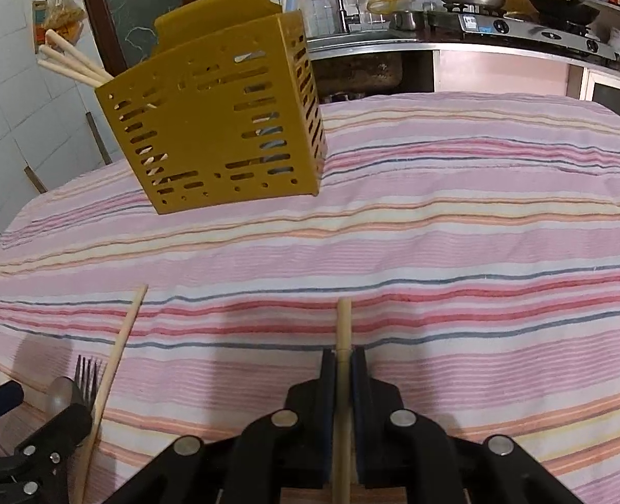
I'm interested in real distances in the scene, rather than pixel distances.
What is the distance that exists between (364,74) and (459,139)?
797 millimetres

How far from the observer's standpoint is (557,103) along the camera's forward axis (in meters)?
0.267

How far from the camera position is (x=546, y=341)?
106 mm

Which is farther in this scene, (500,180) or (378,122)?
(378,122)

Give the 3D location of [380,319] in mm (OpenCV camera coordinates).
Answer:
(31, 30, 137)

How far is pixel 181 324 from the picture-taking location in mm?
162

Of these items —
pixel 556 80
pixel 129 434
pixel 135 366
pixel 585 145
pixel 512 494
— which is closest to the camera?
pixel 512 494

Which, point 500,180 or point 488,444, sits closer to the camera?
point 488,444

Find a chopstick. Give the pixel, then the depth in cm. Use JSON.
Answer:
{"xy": [343, 343], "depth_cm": 12.7}

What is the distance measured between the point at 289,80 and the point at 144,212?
18.5 centimetres

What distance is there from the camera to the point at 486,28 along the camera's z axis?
0.690m

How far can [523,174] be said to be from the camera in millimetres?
188

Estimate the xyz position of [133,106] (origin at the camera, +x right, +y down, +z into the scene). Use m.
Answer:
(-0.132, -0.108, 0.190)

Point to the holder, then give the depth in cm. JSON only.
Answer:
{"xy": [217, 127], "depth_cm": 20.0}

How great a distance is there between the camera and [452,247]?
15.7 cm

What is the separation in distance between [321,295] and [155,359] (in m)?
0.096

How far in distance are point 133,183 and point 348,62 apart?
78.4 centimetres

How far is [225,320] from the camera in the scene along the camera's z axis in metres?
0.157

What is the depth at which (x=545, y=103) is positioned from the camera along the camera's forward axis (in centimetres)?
27.0
